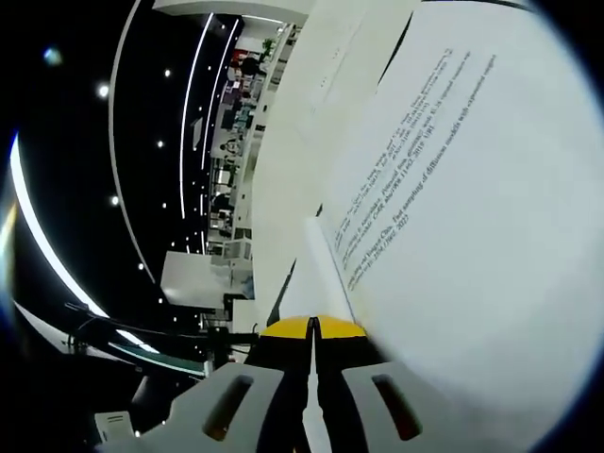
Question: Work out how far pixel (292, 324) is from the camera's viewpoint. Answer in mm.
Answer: 98 mm.

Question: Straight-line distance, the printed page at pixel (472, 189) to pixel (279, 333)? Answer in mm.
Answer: 105 mm.

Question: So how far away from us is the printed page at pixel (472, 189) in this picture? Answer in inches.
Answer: 2.2 in.

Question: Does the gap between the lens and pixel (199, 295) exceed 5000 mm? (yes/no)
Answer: No.

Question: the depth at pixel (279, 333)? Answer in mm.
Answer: 87 mm.

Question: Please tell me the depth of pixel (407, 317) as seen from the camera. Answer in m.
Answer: 0.082 m.

